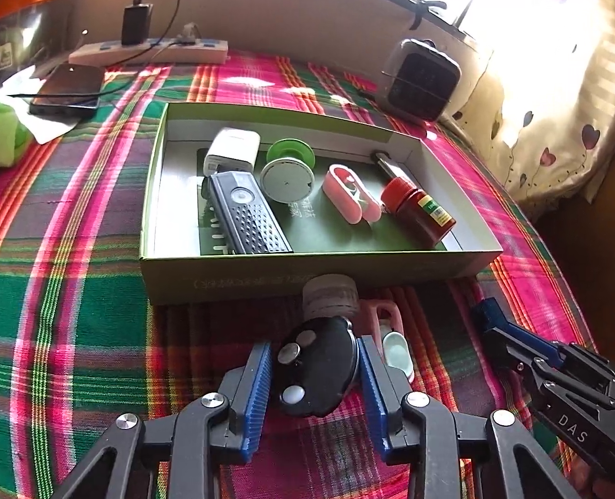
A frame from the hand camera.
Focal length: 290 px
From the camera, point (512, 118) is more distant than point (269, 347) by 0.392m.
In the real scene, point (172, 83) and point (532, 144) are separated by 0.719m, point to point.
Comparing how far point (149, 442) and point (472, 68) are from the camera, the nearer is point (149, 442).
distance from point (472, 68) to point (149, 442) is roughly 0.813m
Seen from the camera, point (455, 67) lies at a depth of 0.354m.
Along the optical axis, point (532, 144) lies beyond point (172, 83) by 0.226m.
